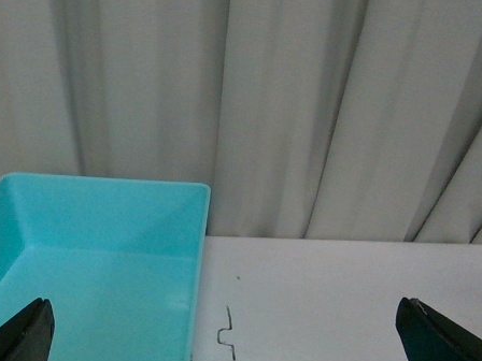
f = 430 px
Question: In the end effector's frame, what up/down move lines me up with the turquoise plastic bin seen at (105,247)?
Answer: The up/down offset of the turquoise plastic bin seen at (105,247) from the tool axis, in the gripper's own frame, is 237 millimetres down.

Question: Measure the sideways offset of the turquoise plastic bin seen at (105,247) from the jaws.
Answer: 101 millimetres to the left to line up with the turquoise plastic bin.

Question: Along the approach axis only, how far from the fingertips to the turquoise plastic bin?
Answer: Roughly 364 millimetres ahead of the tips.

